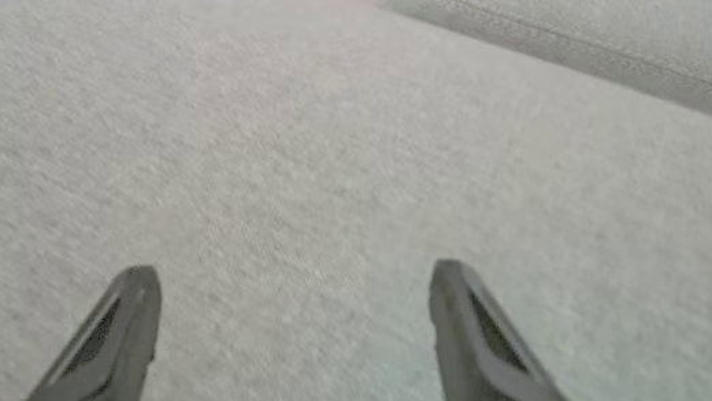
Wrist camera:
(1) Which object lies further away from the lens, pixel [399, 390] or pixel [672, 208]?
Solution: pixel [672, 208]
(2) what is distance of pixel [609, 179] to the camera
[cm] Digits only.
Solution: 20.9
(3) Which has more distance from the camera: pixel [690, 229] or pixel [434, 21]?
Solution: pixel [434, 21]
(4) Say the depth of pixel [193, 173]. [cm] Digits only.
Solution: 17.1
